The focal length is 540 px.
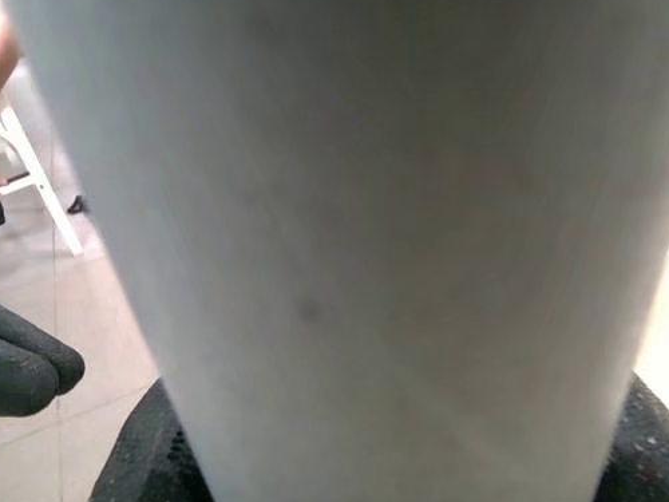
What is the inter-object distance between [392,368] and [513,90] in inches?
1.04

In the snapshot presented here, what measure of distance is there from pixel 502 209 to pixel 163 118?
28 millimetres

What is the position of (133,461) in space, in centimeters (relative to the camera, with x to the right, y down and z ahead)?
(-2.3, 2.4, 6.3)

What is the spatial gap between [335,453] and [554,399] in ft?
0.075

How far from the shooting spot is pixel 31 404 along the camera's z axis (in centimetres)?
18.9

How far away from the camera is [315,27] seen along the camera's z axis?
3.7 centimetres

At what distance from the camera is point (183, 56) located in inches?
1.57

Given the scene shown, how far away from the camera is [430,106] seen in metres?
0.039

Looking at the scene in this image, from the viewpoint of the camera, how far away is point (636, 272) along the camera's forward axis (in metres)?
0.050

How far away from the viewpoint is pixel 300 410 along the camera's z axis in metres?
0.055

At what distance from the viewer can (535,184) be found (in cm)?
4.2

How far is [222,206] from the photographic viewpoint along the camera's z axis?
0.045 metres

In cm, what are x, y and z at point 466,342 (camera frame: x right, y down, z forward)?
(1.2, 0.8, 4.9)

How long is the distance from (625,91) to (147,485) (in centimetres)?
6.1

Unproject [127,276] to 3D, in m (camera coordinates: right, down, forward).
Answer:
(-0.021, 0.003, 0.055)

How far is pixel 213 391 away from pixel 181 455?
0.012 meters

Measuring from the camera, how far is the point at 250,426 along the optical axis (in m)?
0.059
